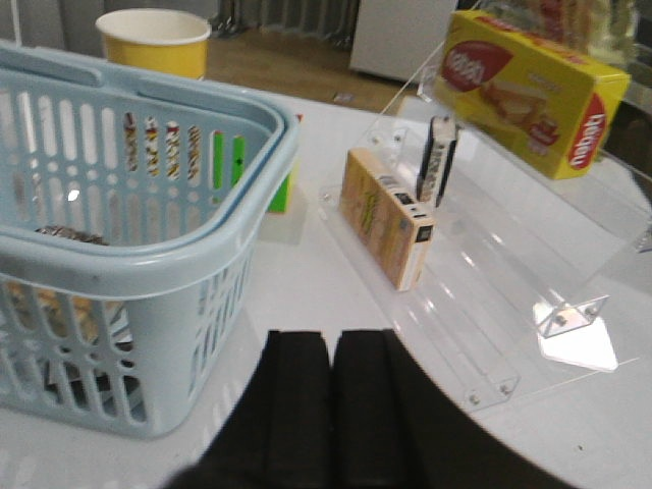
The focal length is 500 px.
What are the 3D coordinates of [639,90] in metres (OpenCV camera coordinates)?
(0.256, -0.115, 0.410)

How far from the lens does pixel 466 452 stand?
7.2cm

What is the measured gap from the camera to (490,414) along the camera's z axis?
406 millimetres

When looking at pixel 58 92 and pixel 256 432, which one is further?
pixel 58 92

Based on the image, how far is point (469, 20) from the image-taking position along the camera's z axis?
0.492m

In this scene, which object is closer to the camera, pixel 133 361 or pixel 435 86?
pixel 133 361

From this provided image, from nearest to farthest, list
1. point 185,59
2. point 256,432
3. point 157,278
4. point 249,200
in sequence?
point 256,432 < point 157,278 < point 249,200 < point 185,59

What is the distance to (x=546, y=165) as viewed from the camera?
43.5 cm

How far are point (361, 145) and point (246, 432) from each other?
0.528 metres

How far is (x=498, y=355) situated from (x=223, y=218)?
0.313m

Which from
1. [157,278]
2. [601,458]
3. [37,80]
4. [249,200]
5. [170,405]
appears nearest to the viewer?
[157,278]

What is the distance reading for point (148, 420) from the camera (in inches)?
13.11

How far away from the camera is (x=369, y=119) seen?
2.858ft

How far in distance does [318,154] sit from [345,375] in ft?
2.184

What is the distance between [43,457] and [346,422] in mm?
337

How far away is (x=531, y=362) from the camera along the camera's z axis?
1.501ft

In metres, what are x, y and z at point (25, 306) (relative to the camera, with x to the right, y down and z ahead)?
(-0.161, 0.040, 0.274)

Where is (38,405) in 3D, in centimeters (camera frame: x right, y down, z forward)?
(-19.5, 11.9, 34.6)

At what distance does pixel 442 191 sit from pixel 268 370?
43.3 centimetres

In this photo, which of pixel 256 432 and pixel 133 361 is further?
pixel 133 361

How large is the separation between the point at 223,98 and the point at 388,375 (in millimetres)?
342

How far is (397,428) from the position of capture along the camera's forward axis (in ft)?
0.270

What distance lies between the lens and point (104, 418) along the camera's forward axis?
337 mm
